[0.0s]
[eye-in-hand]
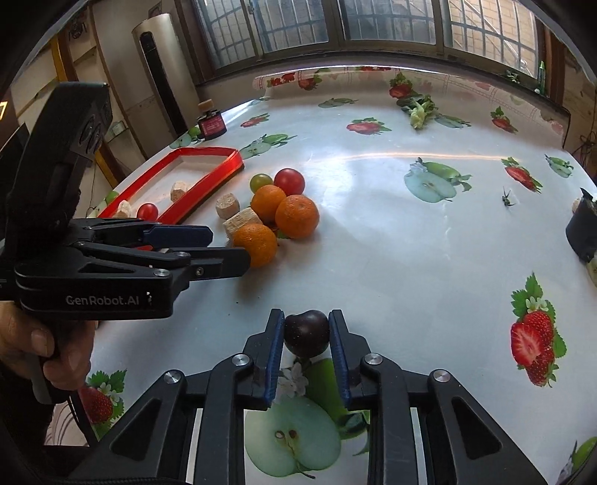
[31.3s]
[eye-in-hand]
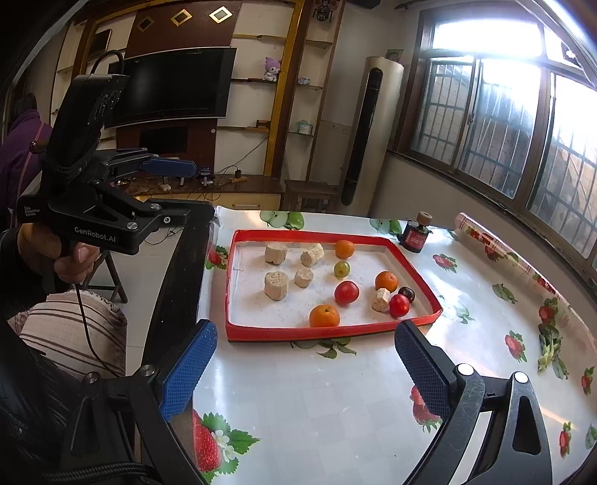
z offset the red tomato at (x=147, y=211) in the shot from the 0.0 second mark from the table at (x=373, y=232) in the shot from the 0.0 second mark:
5.6cm.
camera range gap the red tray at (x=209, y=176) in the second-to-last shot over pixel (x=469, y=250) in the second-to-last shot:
9.2cm.
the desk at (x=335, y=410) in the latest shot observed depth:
18.8cm.
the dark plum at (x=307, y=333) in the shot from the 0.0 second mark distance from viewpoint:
11.4cm.
